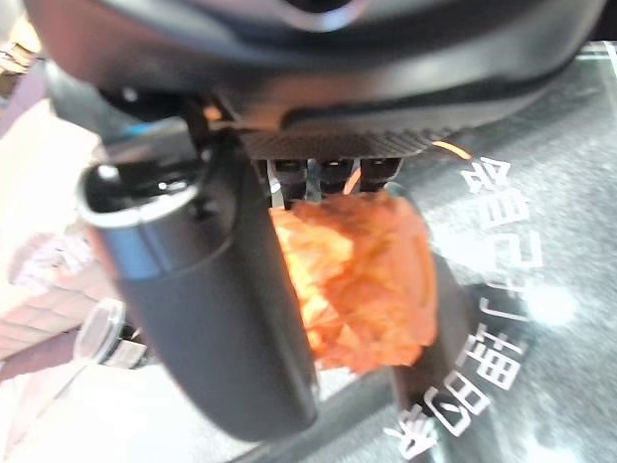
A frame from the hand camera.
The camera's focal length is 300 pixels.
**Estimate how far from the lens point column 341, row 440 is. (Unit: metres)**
About 0.167m

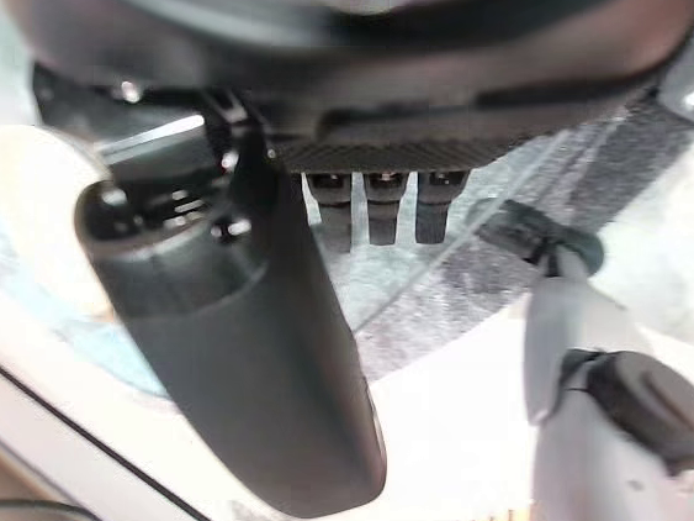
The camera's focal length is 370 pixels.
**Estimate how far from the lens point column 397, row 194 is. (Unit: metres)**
About 0.141m

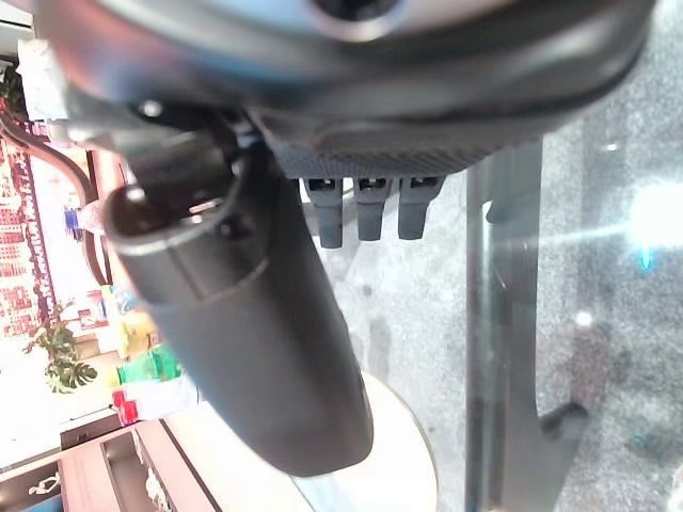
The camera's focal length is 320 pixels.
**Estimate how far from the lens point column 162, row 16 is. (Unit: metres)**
About 0.036m

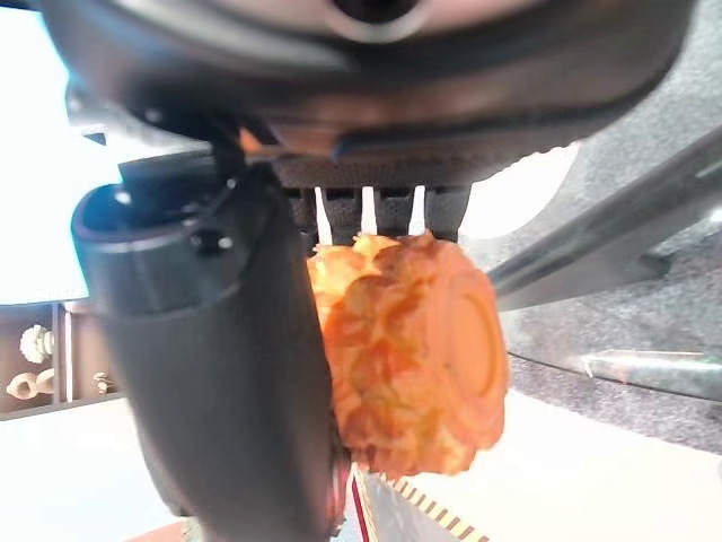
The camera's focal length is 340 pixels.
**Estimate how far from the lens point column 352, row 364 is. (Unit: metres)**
About 0.090m

